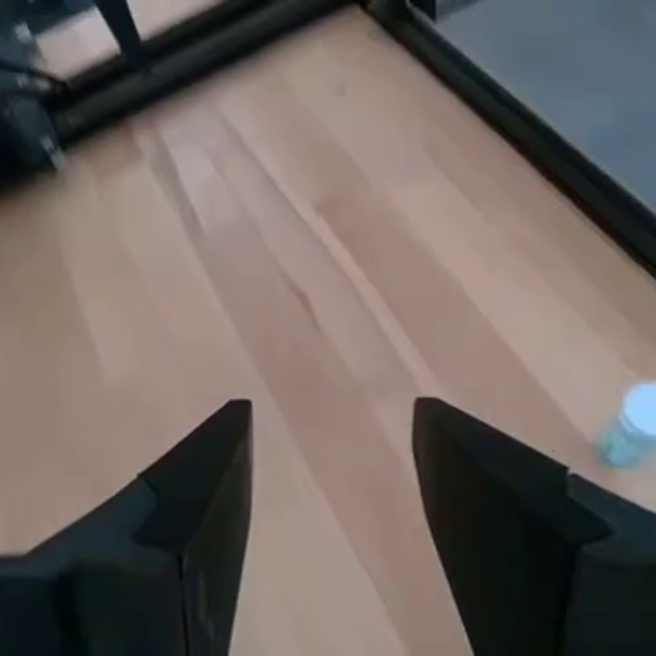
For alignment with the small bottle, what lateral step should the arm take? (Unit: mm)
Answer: 151 millimetres to the right.
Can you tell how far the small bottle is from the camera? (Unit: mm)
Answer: 264 millimetres.
